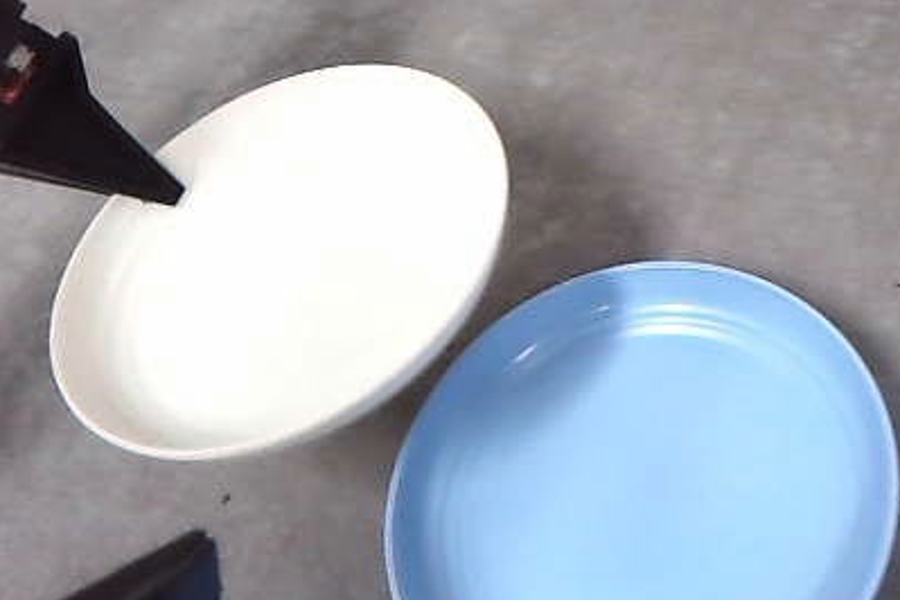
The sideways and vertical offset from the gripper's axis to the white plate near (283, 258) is 136 millimetres to the left and 66 millimetres down.
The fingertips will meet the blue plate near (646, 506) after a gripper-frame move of 21 millimetres to the right, 140 millimetres down and 238 millimetres forward.
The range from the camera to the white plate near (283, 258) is 448 millimetres.
